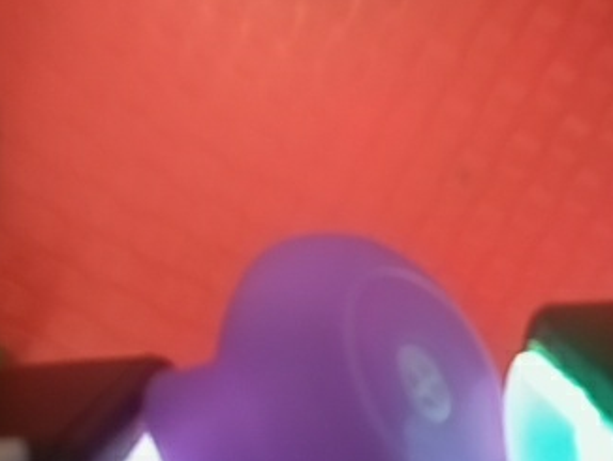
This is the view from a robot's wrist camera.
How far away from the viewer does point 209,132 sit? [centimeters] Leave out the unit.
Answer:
12
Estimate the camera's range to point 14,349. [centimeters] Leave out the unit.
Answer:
13
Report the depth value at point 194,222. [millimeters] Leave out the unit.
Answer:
127
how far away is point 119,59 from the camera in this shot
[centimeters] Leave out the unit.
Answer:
12
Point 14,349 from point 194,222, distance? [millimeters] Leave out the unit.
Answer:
45
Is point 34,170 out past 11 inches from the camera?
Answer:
nope
